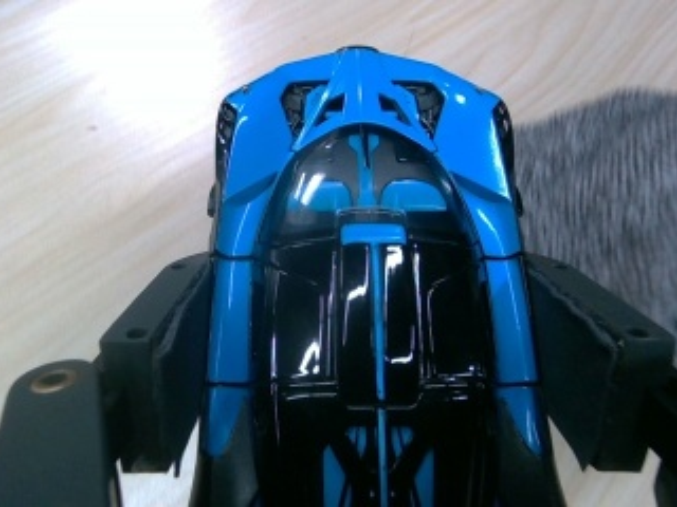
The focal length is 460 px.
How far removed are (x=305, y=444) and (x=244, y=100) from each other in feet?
0.222

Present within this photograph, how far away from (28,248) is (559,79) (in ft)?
0.912

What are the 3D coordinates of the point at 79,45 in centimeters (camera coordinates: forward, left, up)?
(24.6, 14.3, 11.5)

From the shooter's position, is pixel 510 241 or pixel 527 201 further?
pixel 527 201

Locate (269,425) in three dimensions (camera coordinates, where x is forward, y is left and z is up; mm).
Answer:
(76, 12, -29)

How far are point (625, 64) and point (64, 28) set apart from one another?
1.052ft

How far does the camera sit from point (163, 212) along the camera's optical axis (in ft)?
0.651

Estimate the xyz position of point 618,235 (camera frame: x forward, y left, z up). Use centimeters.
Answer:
(20.8, -12.5, 0.8)

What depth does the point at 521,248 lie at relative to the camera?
0.276 feet

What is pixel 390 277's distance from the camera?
79mm

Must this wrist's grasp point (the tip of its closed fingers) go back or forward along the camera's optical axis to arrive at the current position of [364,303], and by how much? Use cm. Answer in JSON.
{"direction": "back", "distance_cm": 3.6}

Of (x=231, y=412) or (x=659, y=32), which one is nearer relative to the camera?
(x=231, y=412)

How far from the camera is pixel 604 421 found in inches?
2.67

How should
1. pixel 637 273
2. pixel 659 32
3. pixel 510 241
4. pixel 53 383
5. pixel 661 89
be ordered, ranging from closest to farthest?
1. pixel 53 383
2. pixel 510 241
3. pixel 637 273
4. pixel 661 89
5. pixel 659 32

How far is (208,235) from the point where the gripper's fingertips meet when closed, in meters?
0.102

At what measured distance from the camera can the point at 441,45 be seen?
26.5 cm

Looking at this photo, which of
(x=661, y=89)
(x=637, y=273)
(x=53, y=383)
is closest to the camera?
(x=53, y=383)

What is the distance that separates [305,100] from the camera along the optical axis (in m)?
0.096

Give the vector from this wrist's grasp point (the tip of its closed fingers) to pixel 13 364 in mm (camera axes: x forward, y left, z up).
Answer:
(49, 125, -33)

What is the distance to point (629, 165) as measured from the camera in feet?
0.753

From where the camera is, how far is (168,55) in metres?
0.246

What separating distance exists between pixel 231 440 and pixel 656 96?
0.948 ft

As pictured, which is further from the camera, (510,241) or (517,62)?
(517,62)

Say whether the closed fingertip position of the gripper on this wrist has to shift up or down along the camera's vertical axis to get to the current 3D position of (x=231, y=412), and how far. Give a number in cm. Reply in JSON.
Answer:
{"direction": "down", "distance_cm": 1.9}

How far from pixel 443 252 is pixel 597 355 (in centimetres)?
2.8

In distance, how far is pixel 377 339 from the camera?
77mm

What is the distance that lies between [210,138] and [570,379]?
192 mm
